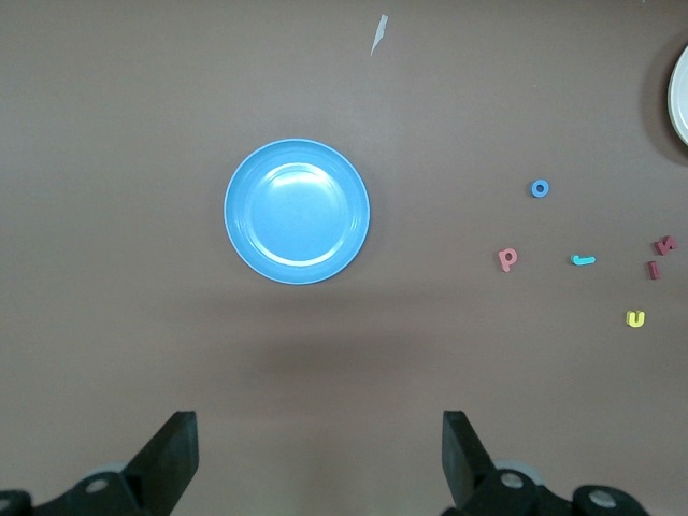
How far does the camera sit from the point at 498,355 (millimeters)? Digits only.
633
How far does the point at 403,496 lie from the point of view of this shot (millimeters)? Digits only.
661
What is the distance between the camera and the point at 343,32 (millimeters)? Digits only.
560
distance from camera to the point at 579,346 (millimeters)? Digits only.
636
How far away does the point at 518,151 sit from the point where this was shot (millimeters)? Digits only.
591
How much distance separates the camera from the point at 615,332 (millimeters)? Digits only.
635
